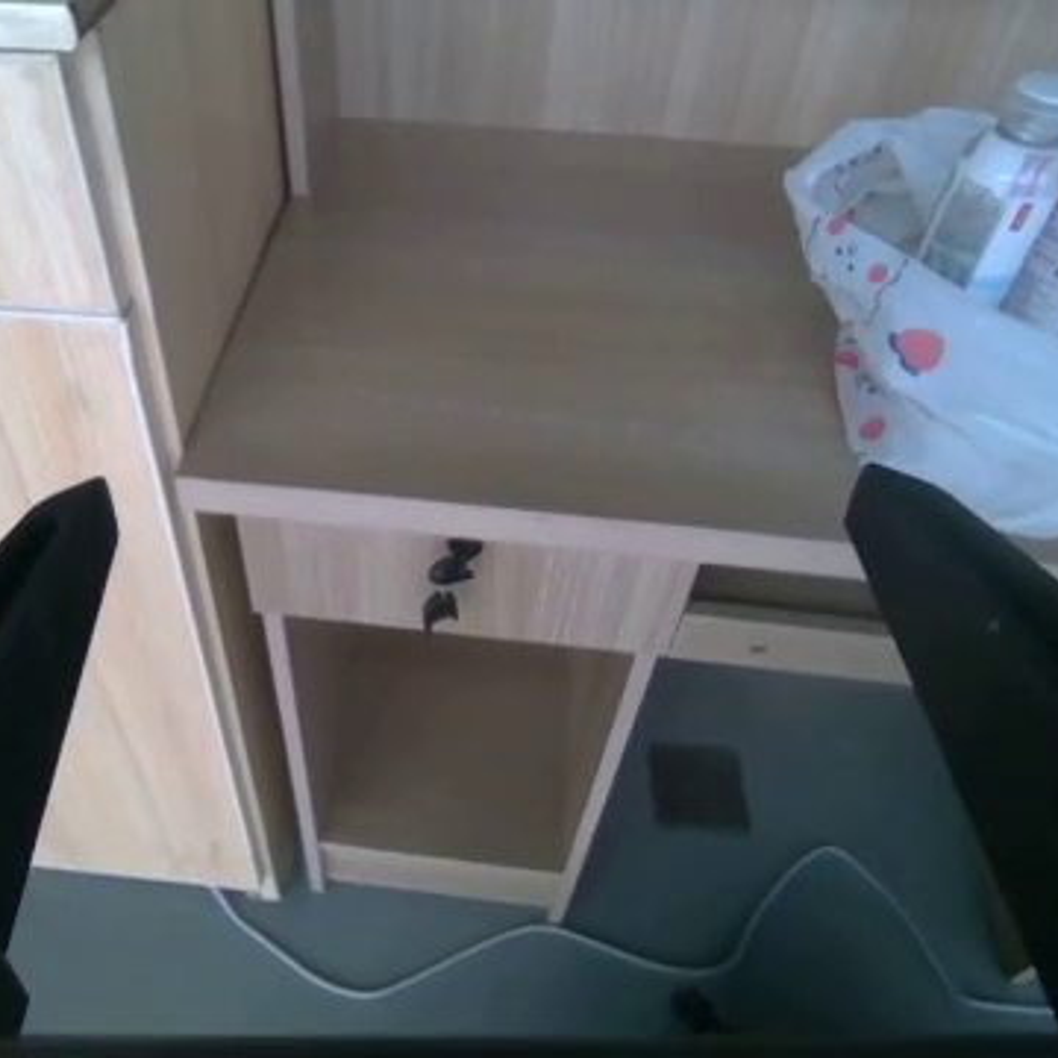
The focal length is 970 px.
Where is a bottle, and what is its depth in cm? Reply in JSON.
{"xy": [1006, 189], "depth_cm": 48.4}
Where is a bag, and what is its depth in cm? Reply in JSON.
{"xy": [985, 407], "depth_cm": 48.8}
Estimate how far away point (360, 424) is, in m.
0.56
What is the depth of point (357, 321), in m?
0.62
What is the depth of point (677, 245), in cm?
68.0
